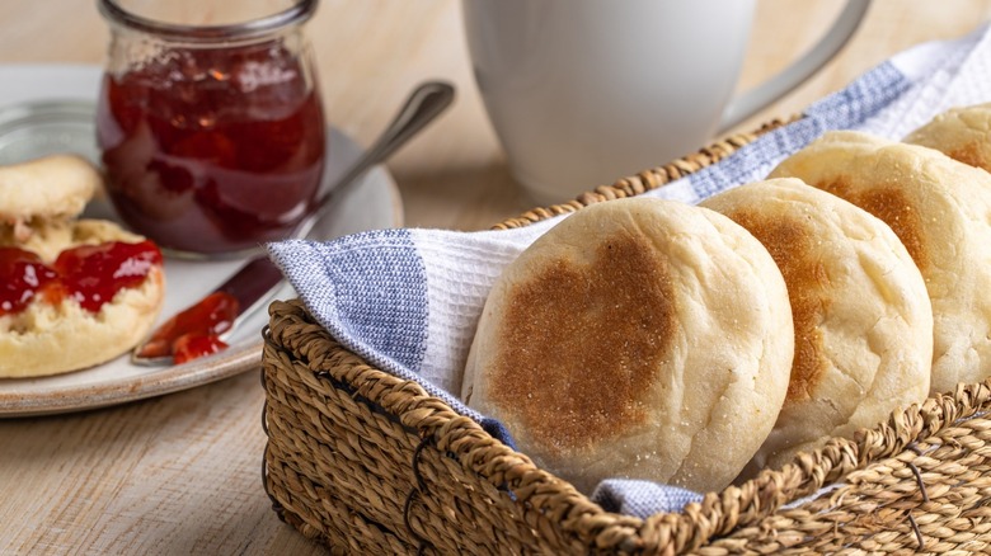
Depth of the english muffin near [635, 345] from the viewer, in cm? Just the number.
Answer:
48.7
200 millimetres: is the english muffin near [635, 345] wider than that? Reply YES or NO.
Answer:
NO
